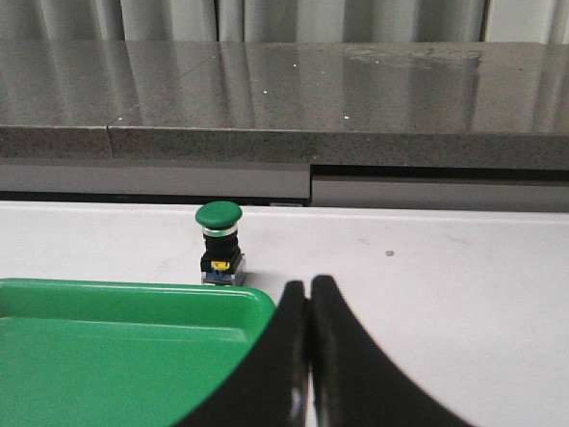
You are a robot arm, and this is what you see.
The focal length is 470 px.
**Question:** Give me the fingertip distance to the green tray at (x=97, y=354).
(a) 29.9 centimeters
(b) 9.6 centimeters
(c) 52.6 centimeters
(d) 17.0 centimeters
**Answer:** (a) 29.9 centimeters

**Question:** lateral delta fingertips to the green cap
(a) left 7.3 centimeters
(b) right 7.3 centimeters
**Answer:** (a) left 7.3 centimeters

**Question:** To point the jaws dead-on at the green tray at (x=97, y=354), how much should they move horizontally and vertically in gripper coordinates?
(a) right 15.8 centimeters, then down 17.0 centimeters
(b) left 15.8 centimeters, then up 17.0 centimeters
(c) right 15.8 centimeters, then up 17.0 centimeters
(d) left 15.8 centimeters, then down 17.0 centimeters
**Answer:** (d) left 15.8 centimeters, then down 17.0 centimeters

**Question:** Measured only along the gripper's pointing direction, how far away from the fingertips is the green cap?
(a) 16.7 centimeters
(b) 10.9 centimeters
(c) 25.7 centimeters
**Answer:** (c) 25.7 centimeters

